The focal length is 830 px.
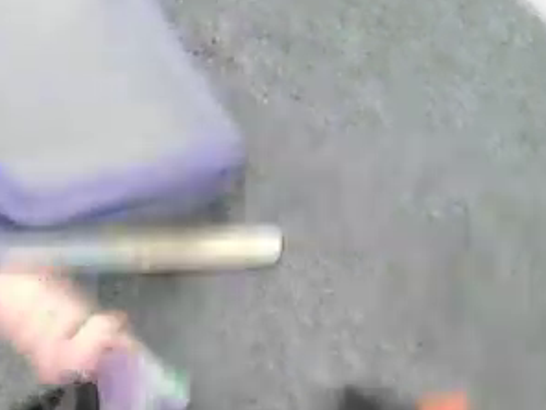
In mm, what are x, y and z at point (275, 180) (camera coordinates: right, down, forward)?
(1, -11, 386)

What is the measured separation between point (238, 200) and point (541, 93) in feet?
0.692

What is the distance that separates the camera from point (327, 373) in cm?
34.6

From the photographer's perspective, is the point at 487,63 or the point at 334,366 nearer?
the point at 334,366

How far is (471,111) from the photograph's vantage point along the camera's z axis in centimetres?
46.1

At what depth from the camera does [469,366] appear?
377 mm

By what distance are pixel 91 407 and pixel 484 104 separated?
1.264 ft

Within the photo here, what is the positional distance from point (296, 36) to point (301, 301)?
0.151 meters

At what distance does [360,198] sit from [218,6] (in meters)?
0.122

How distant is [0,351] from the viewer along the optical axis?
0.295m

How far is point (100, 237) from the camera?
1.089 ft

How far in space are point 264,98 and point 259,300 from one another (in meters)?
0.108

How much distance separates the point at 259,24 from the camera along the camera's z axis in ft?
1.415

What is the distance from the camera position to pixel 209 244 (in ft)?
1.162

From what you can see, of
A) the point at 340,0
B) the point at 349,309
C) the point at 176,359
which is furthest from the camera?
the point at 340,0

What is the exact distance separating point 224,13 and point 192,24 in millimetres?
20

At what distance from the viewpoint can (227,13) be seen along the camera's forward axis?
42.6cm

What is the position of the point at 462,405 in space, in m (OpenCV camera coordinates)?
(0.080, 0.086, 0.363)

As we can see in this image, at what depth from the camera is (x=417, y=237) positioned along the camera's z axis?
40.3 cm

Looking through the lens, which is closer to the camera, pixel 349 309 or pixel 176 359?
pixel 176 359

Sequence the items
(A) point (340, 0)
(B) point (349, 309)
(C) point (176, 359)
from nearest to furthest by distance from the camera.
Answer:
(C) point (176, 359) → (B) point (349, 309) → (A) point (340, 0)

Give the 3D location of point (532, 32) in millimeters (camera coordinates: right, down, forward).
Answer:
(149, -100, 515)
